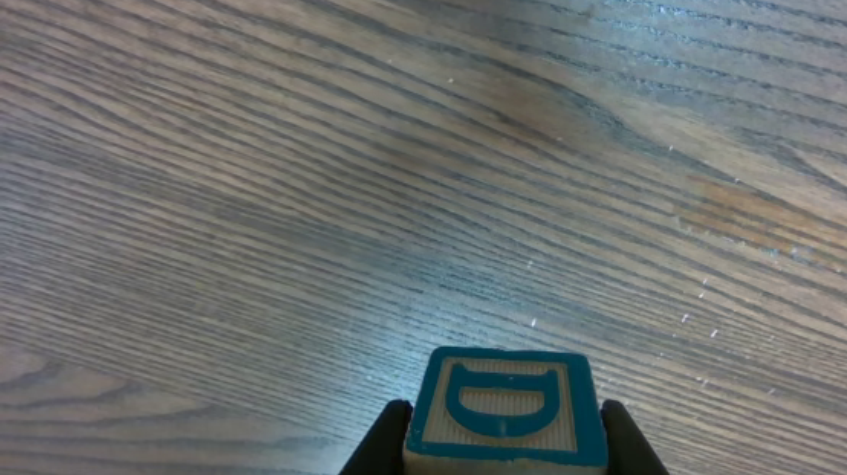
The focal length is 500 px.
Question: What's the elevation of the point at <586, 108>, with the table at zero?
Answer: 0 mm

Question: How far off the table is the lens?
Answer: 159 mm

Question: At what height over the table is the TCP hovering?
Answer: 83 mm

